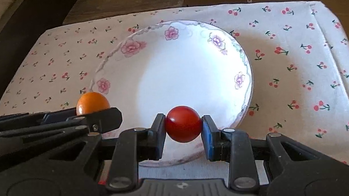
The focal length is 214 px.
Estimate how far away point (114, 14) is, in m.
0.38
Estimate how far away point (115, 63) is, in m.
0.27
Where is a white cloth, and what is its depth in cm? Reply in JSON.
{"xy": [294, 54], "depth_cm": 24.2}
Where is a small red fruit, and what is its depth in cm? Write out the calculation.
Location: (183, 123)
Opposite edges: (183, 105), (183, 142)
Apparent span = 142 - 105 = 37 px
Actual span: about 2.5 cm
Depth = focal length * actual span / apparent span = 214 * 2.5 / 37 = 14.5 cm
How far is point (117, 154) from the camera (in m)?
0.07
